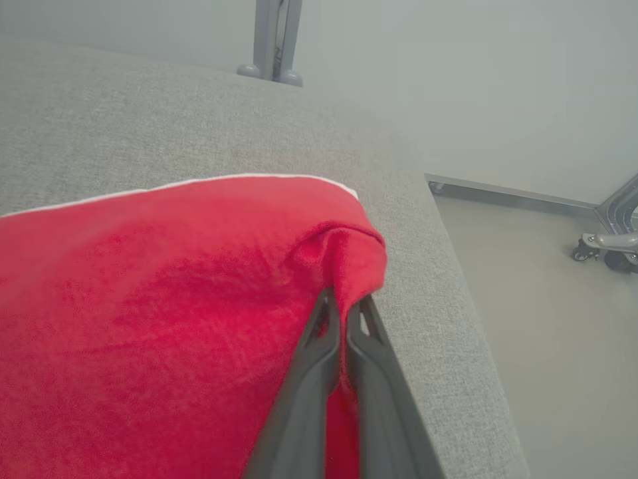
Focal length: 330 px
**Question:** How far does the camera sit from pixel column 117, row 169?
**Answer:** 21.5 centimeters

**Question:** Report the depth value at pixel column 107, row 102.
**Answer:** 25.9 centimeters

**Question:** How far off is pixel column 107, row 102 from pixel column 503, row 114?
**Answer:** 68.0 centimeters

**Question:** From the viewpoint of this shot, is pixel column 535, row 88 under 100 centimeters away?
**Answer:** yes

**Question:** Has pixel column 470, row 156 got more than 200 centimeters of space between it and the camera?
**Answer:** no

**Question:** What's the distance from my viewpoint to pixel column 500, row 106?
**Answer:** 64.2 centimeters

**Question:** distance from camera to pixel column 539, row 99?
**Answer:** 62.6 centimeters

